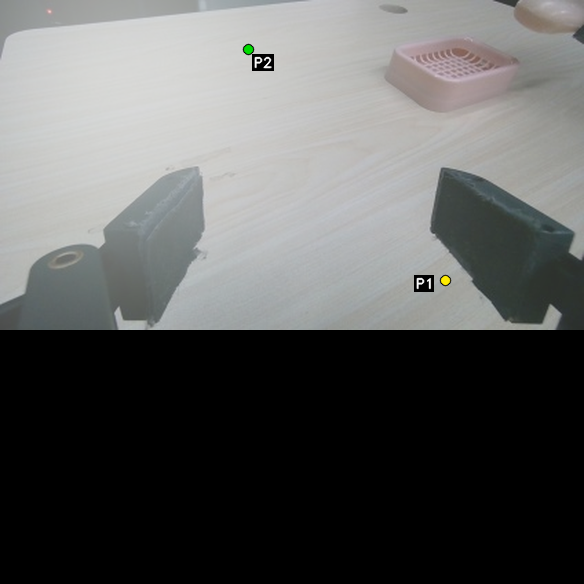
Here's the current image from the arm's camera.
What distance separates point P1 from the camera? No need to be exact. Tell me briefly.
Approximately 17 cm.
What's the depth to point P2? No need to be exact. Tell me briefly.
Roughly 36 cm.
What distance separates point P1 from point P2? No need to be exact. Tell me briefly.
roughly 31 cm
